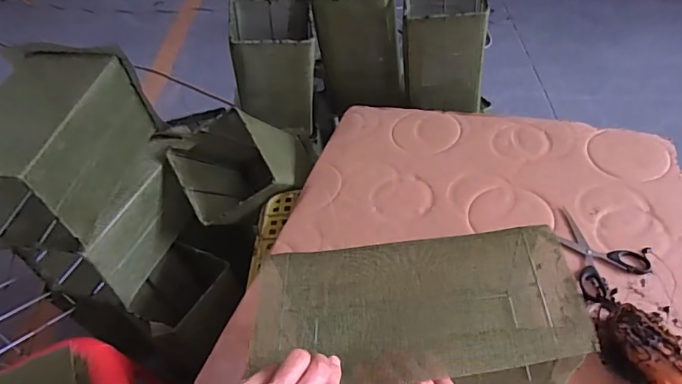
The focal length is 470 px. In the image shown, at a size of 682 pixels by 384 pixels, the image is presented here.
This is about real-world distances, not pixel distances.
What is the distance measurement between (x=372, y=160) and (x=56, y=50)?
483 mm

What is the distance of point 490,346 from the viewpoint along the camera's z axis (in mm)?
375

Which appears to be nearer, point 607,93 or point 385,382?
point 385,382

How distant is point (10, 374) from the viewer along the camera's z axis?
0.625 metres

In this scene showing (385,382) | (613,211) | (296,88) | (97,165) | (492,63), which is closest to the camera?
(385,382)

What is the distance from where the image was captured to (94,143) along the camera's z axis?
2.262 feet

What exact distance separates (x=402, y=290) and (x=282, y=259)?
134mm

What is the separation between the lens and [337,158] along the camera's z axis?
798 millimetres

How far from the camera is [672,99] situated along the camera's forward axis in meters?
1.235

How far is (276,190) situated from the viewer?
76.6cm

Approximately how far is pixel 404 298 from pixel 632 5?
5.784 ft

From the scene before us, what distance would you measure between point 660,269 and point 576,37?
1.238 metres

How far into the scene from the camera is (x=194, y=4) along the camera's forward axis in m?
2.092

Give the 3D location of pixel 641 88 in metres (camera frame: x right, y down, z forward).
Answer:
(0.886, -0.301, 1.321)

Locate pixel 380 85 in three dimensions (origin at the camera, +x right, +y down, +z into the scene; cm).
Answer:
(8.8, -21.9, 99.2)

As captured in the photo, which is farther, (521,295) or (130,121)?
(130,121)

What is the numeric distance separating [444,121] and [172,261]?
551mm

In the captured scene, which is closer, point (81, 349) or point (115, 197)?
point (81, 349)

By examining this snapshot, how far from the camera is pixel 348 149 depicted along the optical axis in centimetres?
80.8

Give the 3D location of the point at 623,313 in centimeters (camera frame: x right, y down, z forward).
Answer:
(31.4, 13.5, 48.5)

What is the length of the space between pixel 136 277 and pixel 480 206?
0.541m

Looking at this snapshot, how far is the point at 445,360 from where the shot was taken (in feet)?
1.235

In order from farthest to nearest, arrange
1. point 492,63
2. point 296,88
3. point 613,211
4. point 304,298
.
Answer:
point 492,63
point 296,88
point 613,211
point 304,298
